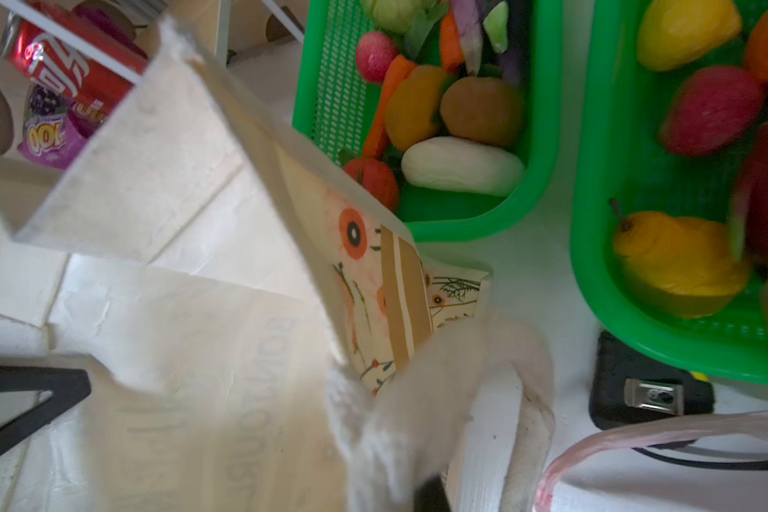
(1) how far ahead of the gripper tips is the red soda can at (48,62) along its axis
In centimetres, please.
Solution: About 25.3 cm along the axis.
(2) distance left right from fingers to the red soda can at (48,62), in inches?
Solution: Maybe 11.5 in left.
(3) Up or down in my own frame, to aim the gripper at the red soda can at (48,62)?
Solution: To aim directly at the red soda can at (48,62), the end effector must shift, in its own frame, up.
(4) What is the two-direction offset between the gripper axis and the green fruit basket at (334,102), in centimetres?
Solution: The alignment correction needed for the green fruit basket at (334,102) in the gripper frame is 8.0 cm left and 9.2 cm up.
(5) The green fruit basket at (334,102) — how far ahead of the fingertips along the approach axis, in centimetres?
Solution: The green fruit basket at (334,102): 37.1 cm.
